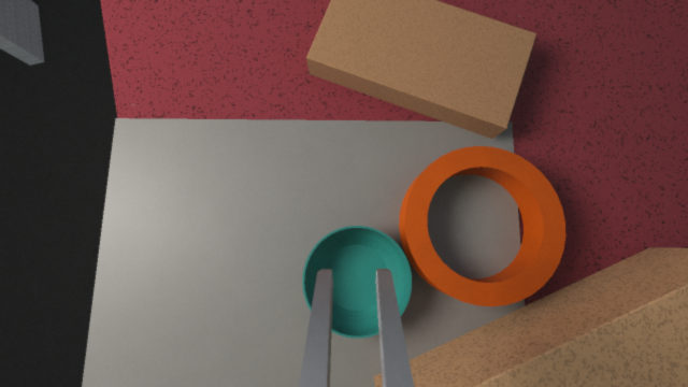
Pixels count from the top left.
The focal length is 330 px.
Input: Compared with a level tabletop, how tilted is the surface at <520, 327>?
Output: 90°.
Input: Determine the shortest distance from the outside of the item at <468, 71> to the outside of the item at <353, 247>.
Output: 9.7 cm.
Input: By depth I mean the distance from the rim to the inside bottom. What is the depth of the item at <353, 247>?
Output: 2.2 cm.
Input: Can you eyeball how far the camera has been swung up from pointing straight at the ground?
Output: 9°.
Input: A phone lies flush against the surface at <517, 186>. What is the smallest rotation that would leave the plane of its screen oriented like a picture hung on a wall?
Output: 1°.
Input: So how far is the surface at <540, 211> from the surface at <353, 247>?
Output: 12.7 cm.
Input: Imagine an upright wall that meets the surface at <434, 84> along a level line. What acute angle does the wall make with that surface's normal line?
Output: 0°.
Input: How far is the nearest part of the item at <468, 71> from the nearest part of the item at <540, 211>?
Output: 1.6 cm.
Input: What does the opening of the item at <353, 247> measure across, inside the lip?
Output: 6.8 cm.
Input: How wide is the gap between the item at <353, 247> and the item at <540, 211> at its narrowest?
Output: 0.4 cm.
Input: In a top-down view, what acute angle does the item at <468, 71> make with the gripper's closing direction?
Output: 22°.
